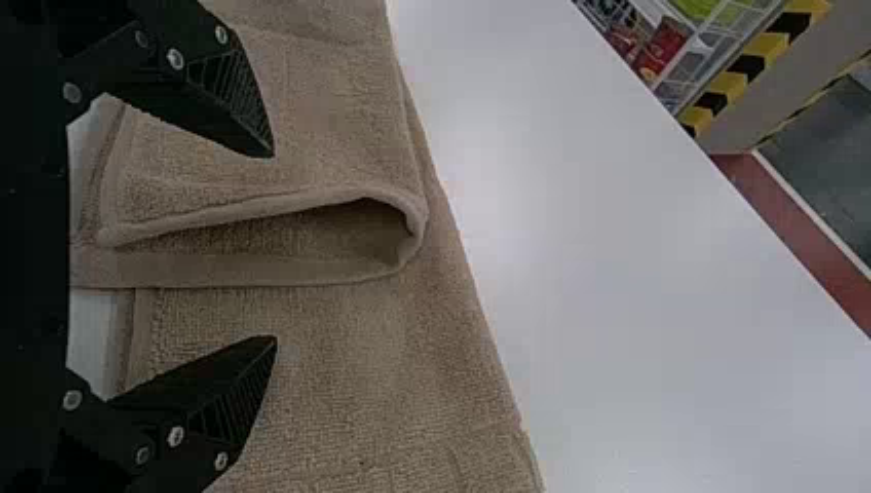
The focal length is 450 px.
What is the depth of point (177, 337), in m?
0.186
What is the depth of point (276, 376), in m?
0.189
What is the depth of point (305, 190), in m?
0.222
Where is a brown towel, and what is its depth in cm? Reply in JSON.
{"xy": [389, 415], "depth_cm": 19.6}
